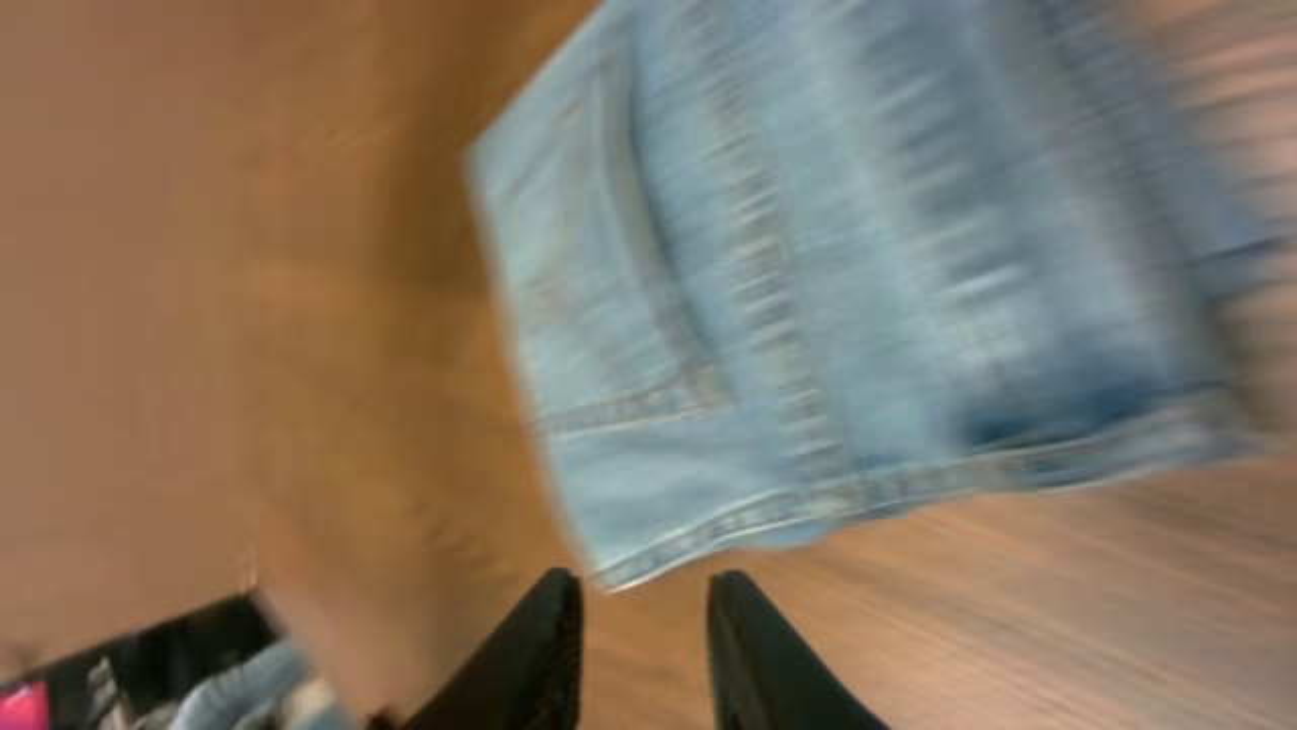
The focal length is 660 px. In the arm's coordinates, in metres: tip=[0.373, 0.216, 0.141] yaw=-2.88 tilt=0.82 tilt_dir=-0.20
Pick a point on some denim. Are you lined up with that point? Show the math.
Denim: pixel (876, 236)
Where the gripper would land if lowered vertically: (926, 469)
Offset right in the picture: about -0.010 m
Offset up in the picture: about 0.060 m
Picture right, in the arm's axes = (cos(yaw), sin(yaw)) = (cos(-2.88), sin(-2.88)) = (-0.966, -0.259)
Picture up, in the arm's axes = (-sin(yaw), cos(yaw)) = (0.259, -0.966)
Move = offset right * picture right + offset up * picture up = -0.010 * (-0.966, -0.259) + 0.060 * (0.259, -0.966) = (0.025, -0.055) m
New position = tip + move = (0.373, 0.216) + (0.025, -0.055) = (0.398, 0.161) m
Distance to move = sqrt(0.025^2 + (-0.055)^2) = 0.060 m
Lined up (within 0.02 m)? 0.060 >= 0.02, so no
